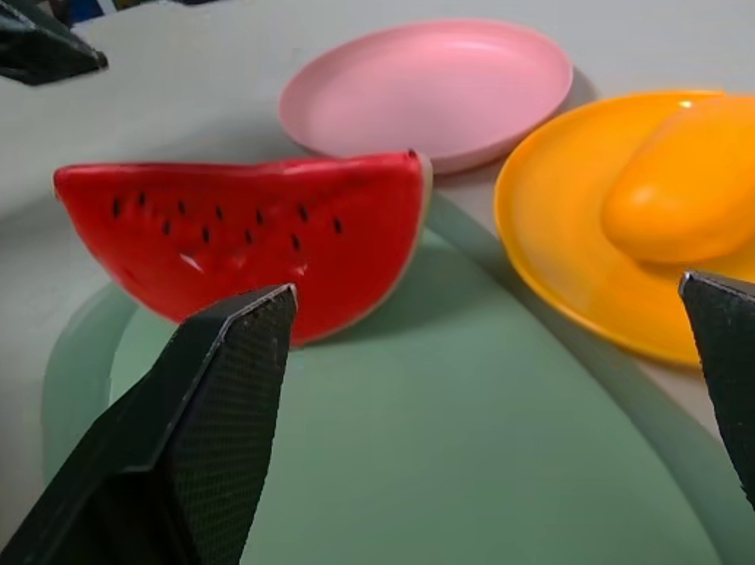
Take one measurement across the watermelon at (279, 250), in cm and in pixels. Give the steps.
Actual span ≈ 12.2 cm
Opposite edges: (95, 257), (414, 245)
Apparent span = √((414 − 95)² + (257 − 245)²) = 319 px
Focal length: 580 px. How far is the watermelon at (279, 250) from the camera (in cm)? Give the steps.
Distance from the camera = focal length × actual span / apparent span = 580 × 12.2 / 319 = 22.2 cm
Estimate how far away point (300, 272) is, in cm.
21.6
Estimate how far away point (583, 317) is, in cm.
22.1
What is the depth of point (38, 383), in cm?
25.7
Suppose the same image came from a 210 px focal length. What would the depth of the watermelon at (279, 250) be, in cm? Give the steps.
Distance from the camera = focal length × actual span / apparent span = 210 × 12.2 / 319 = 8.0 cm
